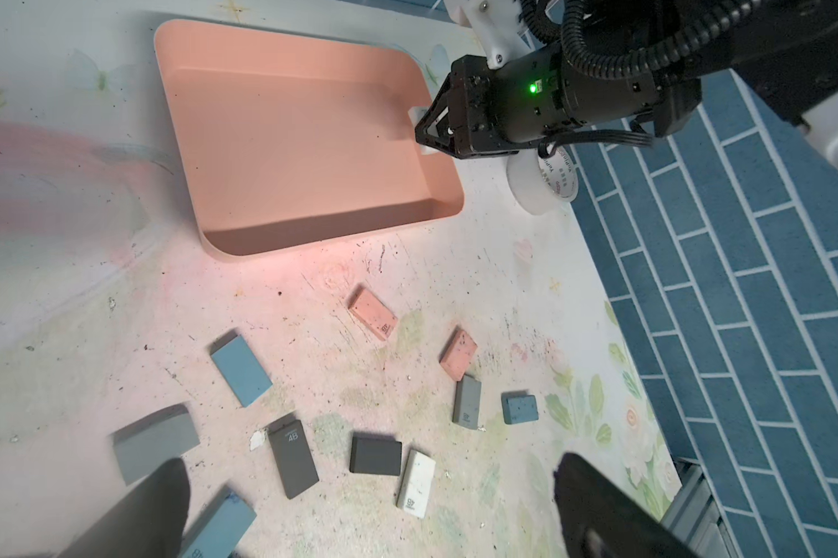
Query: A speaker who always confuses left and right asks for 'the right one' of the white eraser at x=415, y=490 and the grey-blue eraser at x=160, y=437 in this picture. Which do they actually want, the grey-blue eraser at x=160, y=437 or the white eraser at x=415, y=490?
Result: the grey-blue eraser
Query: Does moving the blue-grey eraser at x=215, y=533 to the image centre require increasing its x-coordinate?
Result: yes
Query: Which side of the white eraser at x=415, y=490, left or right, should a spoon go if it must sit between the white eraser at x=415, y=490 and the blue-grey eraser at x=215, y=533 in the picture?
Result: left
Query: Where would the grey-blue eraser at x=160, y=437 land, top or bottom, once the image is given a quarter-turn clockwise?
Result: top
